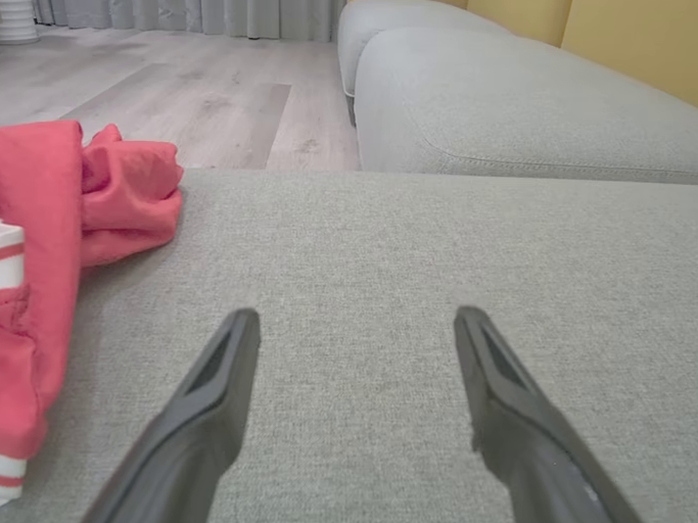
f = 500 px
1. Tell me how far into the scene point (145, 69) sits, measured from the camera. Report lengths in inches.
approximately 93.8 in
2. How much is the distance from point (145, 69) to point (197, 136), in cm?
approximately 102.7 cm
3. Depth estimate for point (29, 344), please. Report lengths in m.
approximately 0.155 m
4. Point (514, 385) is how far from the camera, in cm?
approximately 8.2 cm
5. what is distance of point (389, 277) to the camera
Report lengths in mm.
approximately 265 mm
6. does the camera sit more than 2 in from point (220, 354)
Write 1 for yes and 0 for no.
1
